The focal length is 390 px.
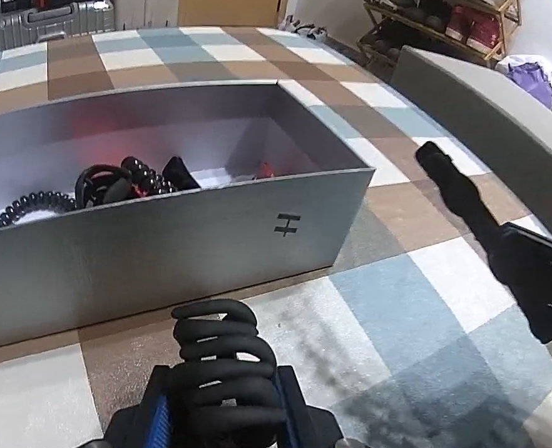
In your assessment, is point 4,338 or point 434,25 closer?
point 4,338

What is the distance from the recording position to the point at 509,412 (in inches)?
6.34

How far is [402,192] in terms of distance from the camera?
0.931 ft

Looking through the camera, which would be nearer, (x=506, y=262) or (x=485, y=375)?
(x=506, y=262)

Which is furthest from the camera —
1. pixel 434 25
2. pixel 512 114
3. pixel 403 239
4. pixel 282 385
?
pixel 434 25

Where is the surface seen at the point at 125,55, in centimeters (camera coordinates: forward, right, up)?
(39.8, -16.7, 20.5)

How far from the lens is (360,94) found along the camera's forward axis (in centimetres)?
42.7

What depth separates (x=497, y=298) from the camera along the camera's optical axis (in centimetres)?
22.3

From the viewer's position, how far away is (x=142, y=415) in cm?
8.1

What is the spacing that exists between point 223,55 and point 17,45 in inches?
42.52

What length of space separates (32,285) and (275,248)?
0.339 ft

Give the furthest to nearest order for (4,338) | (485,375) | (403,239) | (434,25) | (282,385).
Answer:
(434,25), (403,239), (485,375), (4,338), (282,385)

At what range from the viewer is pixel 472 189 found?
12.9cm

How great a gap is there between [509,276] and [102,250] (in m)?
0.143

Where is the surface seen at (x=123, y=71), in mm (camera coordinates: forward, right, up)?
(361, -152, 166)

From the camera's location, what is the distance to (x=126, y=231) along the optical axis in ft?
0.413

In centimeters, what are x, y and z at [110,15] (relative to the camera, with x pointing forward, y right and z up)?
(115.4, -55.5, 78.3)

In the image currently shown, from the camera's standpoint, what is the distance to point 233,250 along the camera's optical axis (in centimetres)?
15.9

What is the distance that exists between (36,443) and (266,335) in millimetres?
109

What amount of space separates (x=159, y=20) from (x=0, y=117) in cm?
158.1

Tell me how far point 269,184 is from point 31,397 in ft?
0.415

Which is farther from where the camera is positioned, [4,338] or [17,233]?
[4,338]

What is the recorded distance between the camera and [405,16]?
140.0 centimetres
